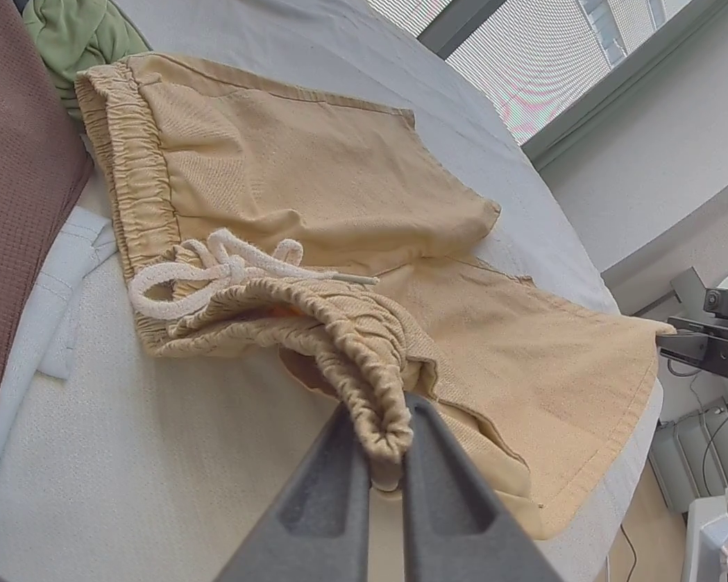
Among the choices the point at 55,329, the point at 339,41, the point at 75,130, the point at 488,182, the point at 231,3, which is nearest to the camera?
the point at 55,329

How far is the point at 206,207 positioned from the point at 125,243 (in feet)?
0.158

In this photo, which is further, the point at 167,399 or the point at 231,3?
the point at 231,3

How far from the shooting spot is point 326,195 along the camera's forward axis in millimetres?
292

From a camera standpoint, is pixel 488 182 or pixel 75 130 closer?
pixel 75 130

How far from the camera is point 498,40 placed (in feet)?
4.103

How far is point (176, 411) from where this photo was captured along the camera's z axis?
162 millimetres

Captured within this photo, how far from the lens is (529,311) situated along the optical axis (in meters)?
0.396

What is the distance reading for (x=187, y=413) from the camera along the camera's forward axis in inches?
6.50

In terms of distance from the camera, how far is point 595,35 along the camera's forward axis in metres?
1.260

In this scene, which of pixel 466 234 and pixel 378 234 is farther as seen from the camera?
pixel 466 234

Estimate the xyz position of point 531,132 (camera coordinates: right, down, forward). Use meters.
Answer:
(0.998, -0.899, 1.836)

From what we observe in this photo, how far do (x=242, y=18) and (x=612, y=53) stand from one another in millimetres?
2015

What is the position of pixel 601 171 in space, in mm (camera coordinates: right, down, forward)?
(1351, -623, 1706)

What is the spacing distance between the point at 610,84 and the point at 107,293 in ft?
7.416

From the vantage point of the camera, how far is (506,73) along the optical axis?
1.421 meters

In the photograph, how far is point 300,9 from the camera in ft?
1.576

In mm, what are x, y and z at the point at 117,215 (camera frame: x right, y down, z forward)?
(-133, -35, 168)

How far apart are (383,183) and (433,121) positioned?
0.366 m

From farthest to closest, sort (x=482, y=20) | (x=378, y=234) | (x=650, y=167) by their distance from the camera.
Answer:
1. (x=650, y=167)
2. (x=482, y=20)
3. (x=378, y=234)

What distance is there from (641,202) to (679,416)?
1.613m

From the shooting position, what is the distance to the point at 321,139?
0.311 metres

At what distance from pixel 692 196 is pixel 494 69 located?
1.270 m
